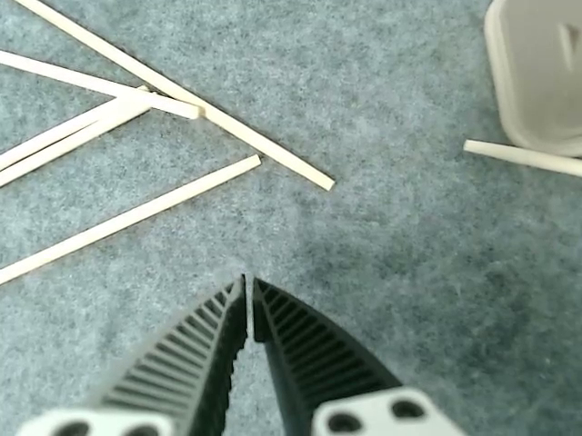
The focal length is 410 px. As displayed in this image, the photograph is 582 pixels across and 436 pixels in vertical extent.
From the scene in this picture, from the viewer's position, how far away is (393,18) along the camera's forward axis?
0.174 m

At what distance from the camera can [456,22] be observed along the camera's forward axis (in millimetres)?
171

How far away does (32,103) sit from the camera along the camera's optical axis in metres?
0.207

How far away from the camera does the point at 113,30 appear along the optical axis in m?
0.196

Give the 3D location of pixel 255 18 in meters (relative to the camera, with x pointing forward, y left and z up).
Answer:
(0.187, 0.012, 0.088)

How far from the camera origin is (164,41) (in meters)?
0.193

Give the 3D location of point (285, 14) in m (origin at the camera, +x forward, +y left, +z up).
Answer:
(0.184, -0.002, 0.089)

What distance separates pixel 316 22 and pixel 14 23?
0.491ft

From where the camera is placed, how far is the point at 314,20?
181 mm

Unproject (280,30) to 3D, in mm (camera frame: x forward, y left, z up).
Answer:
(185, 1, 82)

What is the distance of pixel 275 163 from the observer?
0.188 metres

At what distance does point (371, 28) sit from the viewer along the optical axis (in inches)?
6.93

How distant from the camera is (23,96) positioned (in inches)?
8.16
